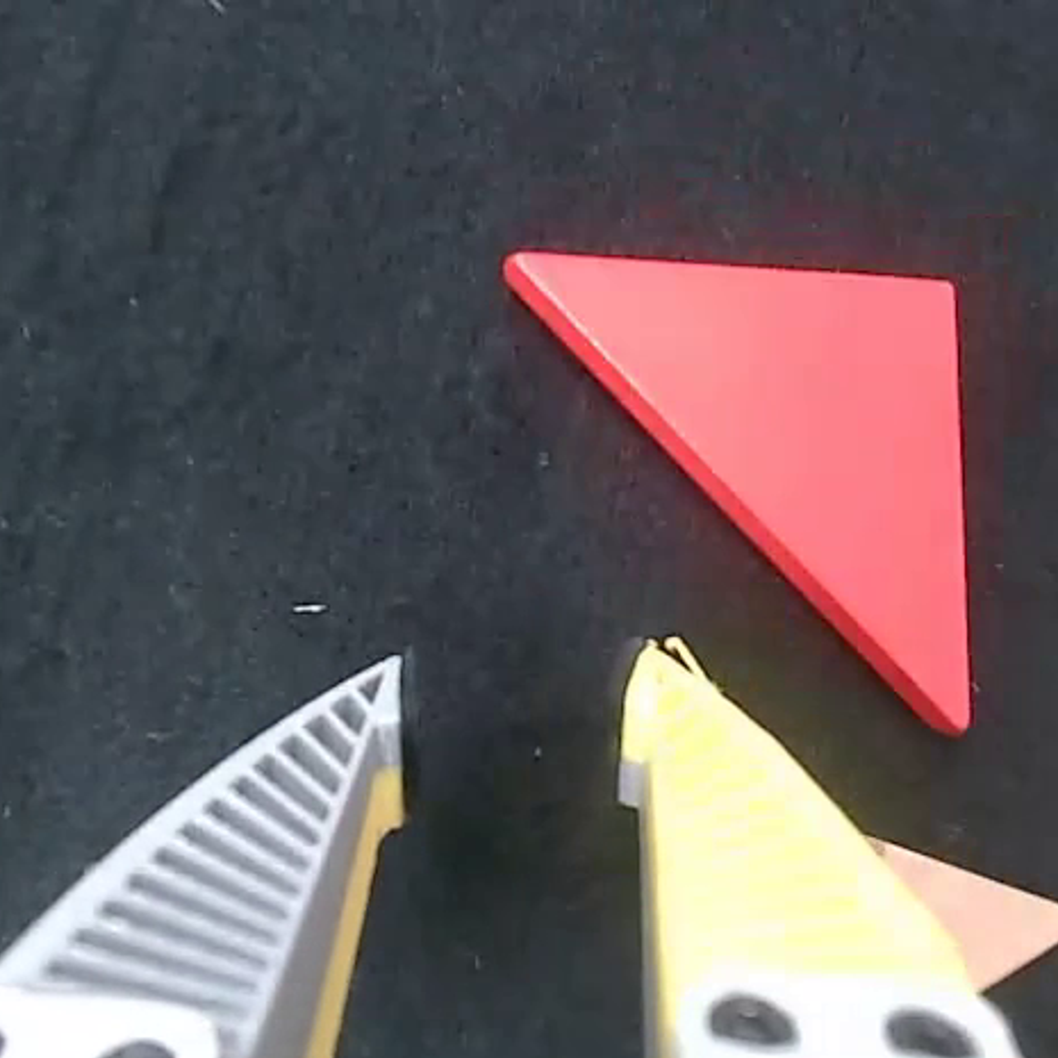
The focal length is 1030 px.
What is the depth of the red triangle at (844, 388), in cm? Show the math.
True span ≈ 5.1 cm
Edges: (720, 508), (953, 284)
Span in pixels = √((953 - 720)² + (508 - 284)²) = 323 px
Distance = focal length × true span / span in pixels = 1030 × 5.1 / 323 = 16.3 cm
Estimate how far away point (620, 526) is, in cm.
15.5
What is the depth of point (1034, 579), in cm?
16.2
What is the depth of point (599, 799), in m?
0.150
